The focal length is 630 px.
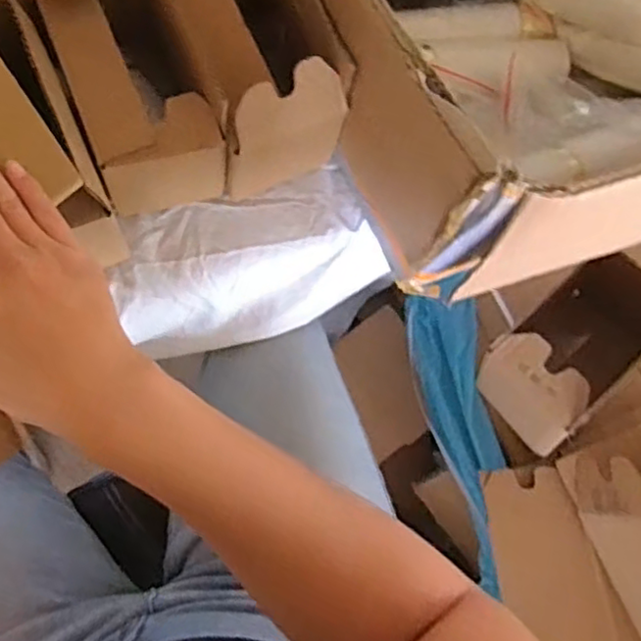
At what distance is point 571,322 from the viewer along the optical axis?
828 mm

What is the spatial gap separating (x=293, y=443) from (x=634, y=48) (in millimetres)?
418

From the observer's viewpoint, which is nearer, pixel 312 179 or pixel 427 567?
pixel 427 567

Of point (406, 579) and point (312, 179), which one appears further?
point (312, 179)

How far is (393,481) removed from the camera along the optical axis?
1.056 metres

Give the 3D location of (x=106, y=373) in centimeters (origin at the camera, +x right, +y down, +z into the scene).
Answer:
(-10.4, 2.5, 30.2)

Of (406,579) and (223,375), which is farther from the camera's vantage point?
(223,375)

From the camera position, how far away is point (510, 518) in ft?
2.476

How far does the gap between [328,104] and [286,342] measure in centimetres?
27.2

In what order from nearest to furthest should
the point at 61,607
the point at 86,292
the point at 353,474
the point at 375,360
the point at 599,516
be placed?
the point at 86,292 → the point at 61,607 → the point at 353,474 → the point at 599,516 → the point at 375,360

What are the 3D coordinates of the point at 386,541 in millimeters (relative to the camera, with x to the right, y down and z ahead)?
(26, 100, 339)

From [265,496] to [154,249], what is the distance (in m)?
0.274

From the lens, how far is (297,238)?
56.5cm

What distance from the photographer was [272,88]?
0.412 metres

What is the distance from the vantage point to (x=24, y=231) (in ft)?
1.008

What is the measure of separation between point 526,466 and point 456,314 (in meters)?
0.169

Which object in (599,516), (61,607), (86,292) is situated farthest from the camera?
(599,516)

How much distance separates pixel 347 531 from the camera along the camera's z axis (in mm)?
332

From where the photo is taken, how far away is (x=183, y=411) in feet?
1.036

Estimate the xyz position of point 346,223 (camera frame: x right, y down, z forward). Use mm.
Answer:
(20, -88, 572)

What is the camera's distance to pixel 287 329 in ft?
2.134

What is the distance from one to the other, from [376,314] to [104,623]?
2.155ft

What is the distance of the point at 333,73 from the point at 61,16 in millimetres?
209
